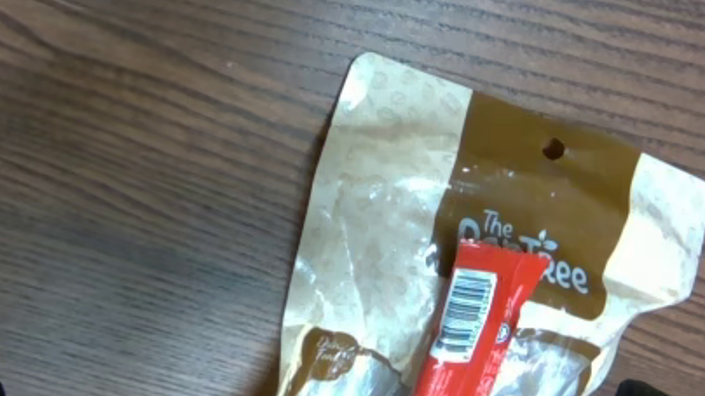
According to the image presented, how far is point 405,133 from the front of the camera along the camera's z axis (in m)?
0.202

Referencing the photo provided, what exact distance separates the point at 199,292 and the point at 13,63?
0.103 m

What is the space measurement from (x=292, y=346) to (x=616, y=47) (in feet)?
0.529

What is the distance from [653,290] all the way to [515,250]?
6.8 cm

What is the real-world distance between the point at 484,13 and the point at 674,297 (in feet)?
0.437

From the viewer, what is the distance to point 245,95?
194 mm

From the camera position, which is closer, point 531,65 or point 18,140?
point 18,140

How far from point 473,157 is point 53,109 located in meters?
0.146

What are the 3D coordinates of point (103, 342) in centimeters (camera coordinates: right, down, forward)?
(-9.8, 5.7, 21.3)

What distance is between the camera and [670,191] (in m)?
0.225

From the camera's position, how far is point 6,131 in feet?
0.605

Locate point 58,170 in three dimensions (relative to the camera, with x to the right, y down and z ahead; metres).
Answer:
(-0.104, -0.010, 0.191)

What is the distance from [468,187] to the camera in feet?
0.668

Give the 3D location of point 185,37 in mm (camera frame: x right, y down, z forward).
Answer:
(-56, -53, 185)

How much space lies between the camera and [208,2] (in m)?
0.184

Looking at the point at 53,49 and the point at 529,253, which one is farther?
the point at 529,253

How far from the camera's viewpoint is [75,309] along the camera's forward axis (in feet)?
0.680

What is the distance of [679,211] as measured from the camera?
0.227 meters

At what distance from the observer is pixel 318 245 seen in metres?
0.209

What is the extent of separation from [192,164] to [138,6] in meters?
0.055
